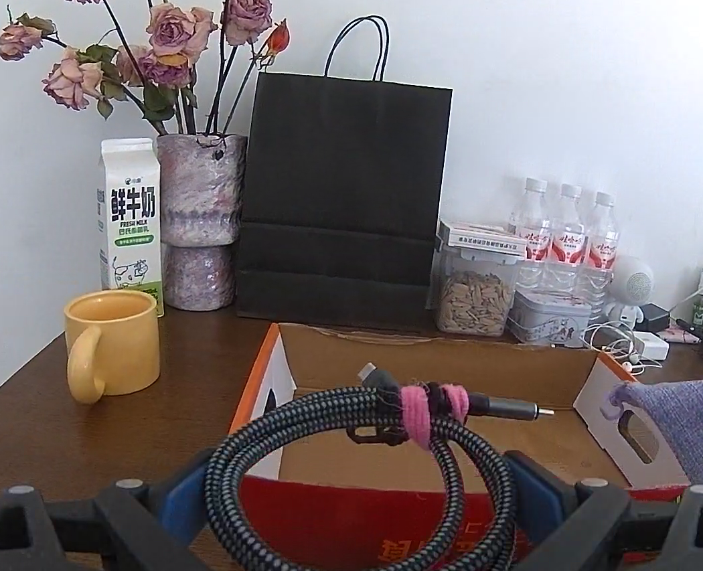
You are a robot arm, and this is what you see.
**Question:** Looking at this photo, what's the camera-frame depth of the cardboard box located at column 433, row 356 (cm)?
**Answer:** The cardboard box located at column 433, row 356 sits about 45.9 centimetres away.

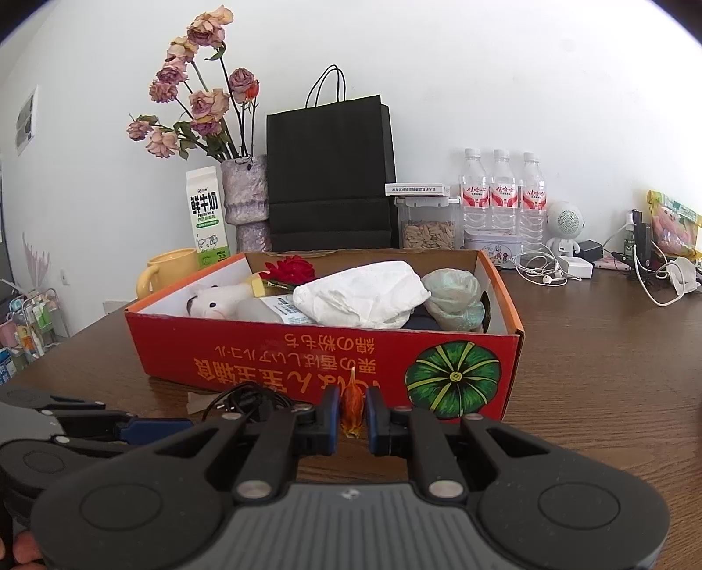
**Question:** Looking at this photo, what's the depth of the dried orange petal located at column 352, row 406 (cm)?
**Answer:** The dried orange petal located at column 352, row 406 sits about 12.5 centimetres away.

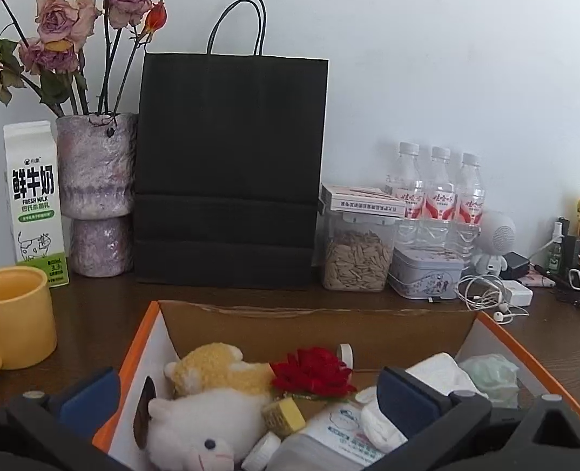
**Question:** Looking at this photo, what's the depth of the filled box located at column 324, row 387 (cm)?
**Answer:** The filled box located at column 324, row 387 sits about 24.6 centimetres away.

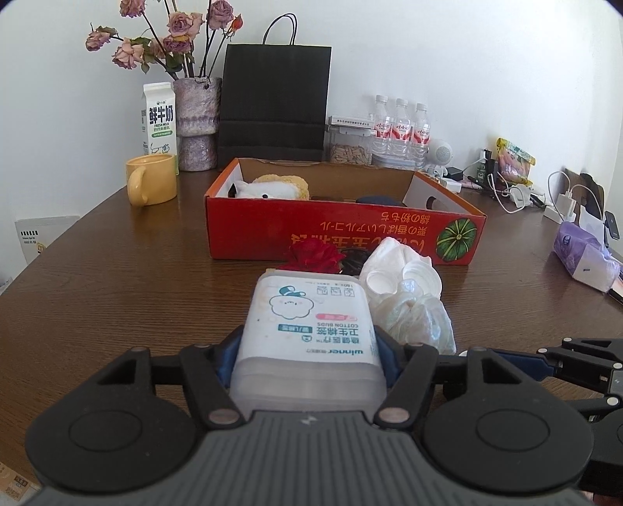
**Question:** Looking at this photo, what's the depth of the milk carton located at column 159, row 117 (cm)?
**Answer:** The milk carton located at column 159, row 117 sits about 53.7 centimetres away.

